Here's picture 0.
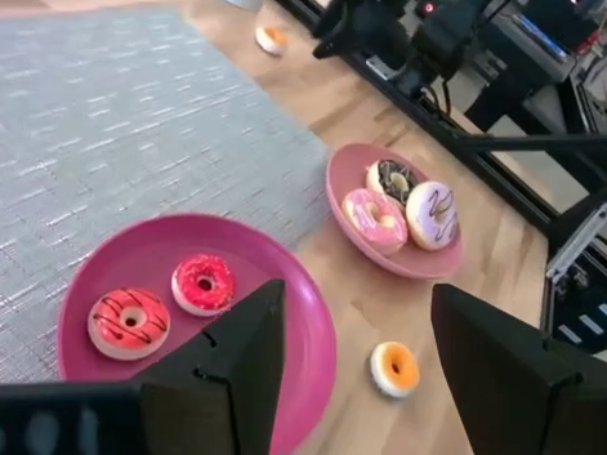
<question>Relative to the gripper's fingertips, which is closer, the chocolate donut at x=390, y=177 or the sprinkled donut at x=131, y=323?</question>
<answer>The sprinkled donut.</answer>
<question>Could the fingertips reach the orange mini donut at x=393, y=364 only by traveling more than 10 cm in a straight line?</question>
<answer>Yes.</answer>
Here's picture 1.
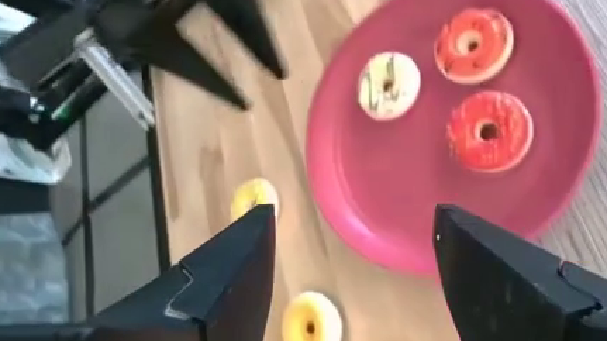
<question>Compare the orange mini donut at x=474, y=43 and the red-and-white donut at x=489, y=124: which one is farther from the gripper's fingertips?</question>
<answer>The orange mini donut.</answer>
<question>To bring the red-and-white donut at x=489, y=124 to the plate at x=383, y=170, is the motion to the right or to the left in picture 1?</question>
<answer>Left.</answer>
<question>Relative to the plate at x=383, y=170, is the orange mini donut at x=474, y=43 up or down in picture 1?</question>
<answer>Up.</answer>
